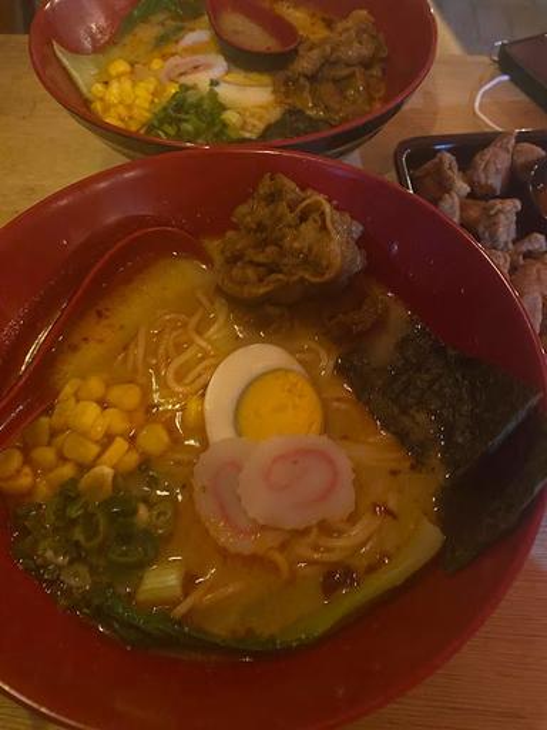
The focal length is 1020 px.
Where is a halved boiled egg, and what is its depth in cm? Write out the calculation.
Pixel: (261, 397)
Edge pixels: (205, 397), (318, 397)
Size in the image = 318 − 205 = 113 px
Actual size ≈ 4.5 cm
Distance from the camera = focal length × actual size / size in the image = 1020 × 4.5 / 113 = 40.6 cm
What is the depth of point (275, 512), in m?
0.377
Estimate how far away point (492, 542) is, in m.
0.342
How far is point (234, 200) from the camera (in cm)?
43.8
